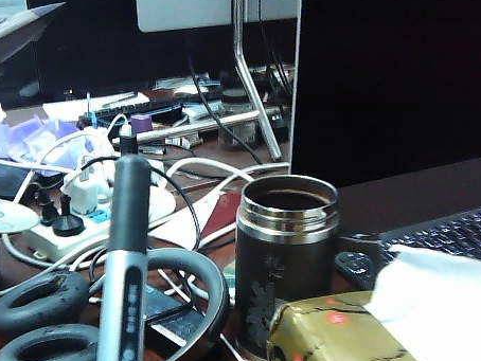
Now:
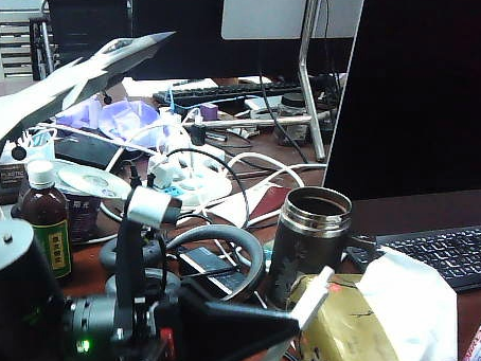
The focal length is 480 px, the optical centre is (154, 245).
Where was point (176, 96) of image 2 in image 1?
[103, 114]
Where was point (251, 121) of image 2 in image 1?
[191, 127]
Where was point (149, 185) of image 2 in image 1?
[65, 211]
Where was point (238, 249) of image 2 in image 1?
[191, 278]
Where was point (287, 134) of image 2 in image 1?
[234, 136]
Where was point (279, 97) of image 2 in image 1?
[219, 100]
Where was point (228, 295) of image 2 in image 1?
[181, 349]
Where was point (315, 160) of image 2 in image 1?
[271, 161]
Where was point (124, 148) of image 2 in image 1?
[36, 172]
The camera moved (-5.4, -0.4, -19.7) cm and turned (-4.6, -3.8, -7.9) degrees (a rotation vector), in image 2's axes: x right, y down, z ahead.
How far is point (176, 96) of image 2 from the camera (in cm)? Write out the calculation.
Same point in image 1: (103, 114)
Lens distortion: small
Without the rotation = (103, 114) rotated by (4.6, 3.8, 7.9) degrees = (156, 68)
Disparity in y = 68 - 96 = -28 px
Pixels from centre = 68 - 245 = -177 px
Depth = (focal length * move down - pixels from centre * move ahead) / disparity = (480 * (-0.4) - (-177) * (-19.7)) / (-28) = (-192 - 3486.9) / (-28) = -3678.9 / (-28) = 131.4 cm
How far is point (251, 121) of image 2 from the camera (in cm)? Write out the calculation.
Same point in image 1: (191, 127)
Lens distortion: small
Without the rotation = (191, 127) rotated by (4.6, 3.8, 7.9) degrees = (244, 93)
Disparity in y = 93 - 121 = -28 px
Pixels from centre = 93 - 245 = -152 px
Depth = (focal length * move down - pixels from centre * move ahead) / disparity = (480 * (-0.4) - (-152) * (-19.7)) / (-28) = (-192 - 2994.4) / (-28) = -3186.4 / (-28) = 113.8 cm
